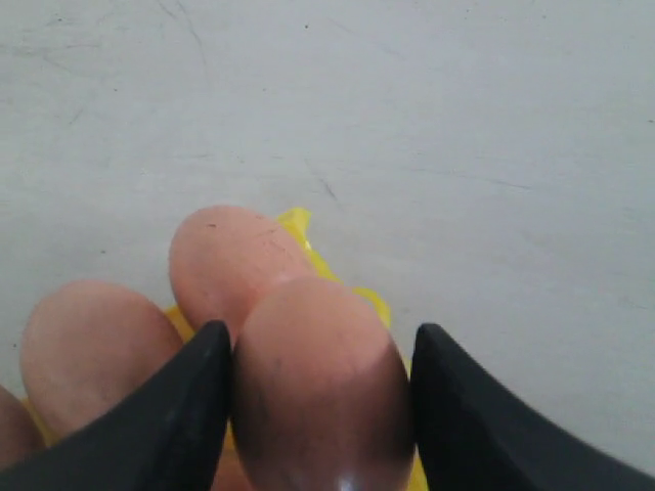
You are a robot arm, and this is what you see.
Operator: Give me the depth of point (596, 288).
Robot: around 0.210 m
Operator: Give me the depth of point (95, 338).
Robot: around 0.134 m
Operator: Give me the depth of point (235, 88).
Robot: around 0.269 m
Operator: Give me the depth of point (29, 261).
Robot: around 0.222 m
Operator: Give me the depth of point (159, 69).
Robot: around 0.276 m
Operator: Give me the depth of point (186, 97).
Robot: around 0.266 m
